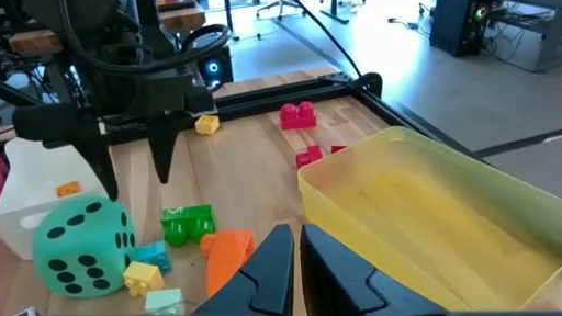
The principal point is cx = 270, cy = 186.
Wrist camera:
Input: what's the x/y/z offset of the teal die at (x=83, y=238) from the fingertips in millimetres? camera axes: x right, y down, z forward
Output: [-190, 35, 237]
